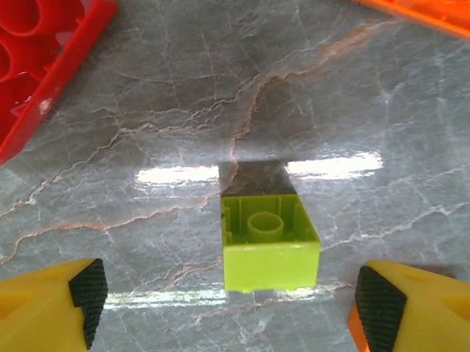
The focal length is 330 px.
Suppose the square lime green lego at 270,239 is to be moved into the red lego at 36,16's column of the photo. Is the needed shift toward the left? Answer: yes
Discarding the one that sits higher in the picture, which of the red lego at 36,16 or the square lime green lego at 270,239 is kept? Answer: the square lime green lego
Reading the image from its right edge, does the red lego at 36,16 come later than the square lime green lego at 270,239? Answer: yes
